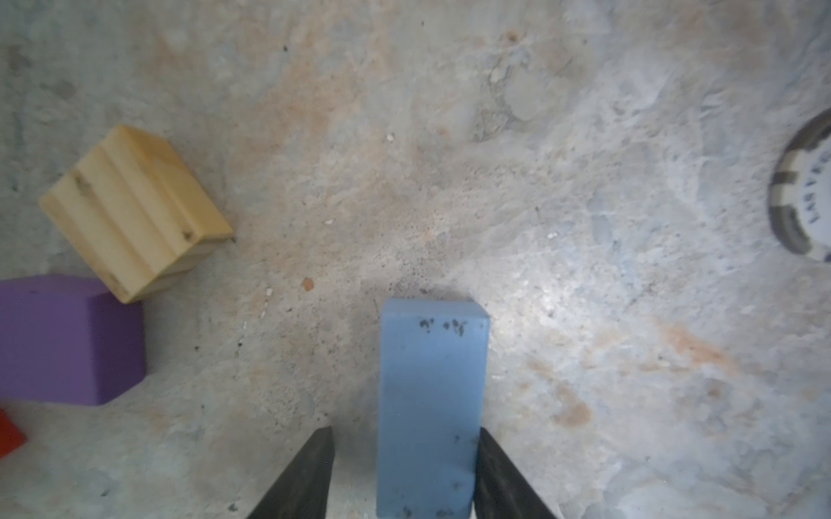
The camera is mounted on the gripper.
To get farther from the striped natural cube seen at (131, 208), which way should the gripper slide sideways in the camera's view, right or left? Answer: right
Which way, left or right, would I slide the gripper in a photo edit to move it away from the purple cube seen at (70, 334)? Answer: right
Keeping the purple cube seen at (70, 334) visible while masking the blue block seen at (434, 334), from which side of the image should a card slide in: left or right? Answer: right
With y measured downward from the top of the image, whose center has the higher y number, the purple cube seen at (70, 334) or the striped natural cube seen at (131, 208)? Answer: the purple cube
When listing objects in order starting from the image's right edge, does the striped natural cube seen at (131, 208) come before or after the gripper? Answer: after
